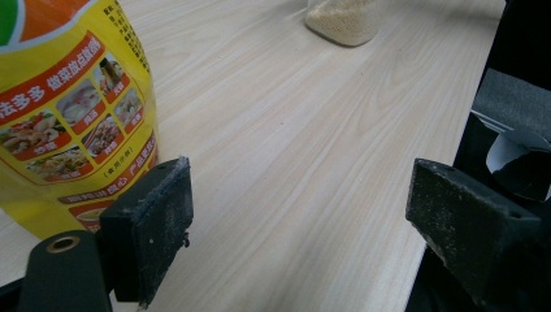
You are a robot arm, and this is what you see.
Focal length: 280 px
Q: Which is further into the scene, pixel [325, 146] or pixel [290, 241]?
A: pixel [325, 146]
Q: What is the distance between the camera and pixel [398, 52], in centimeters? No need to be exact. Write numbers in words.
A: thirty centimetres
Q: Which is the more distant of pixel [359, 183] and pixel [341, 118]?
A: pixel [341, 118]
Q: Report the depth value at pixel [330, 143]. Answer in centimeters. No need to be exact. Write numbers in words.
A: twenty-one centimetres
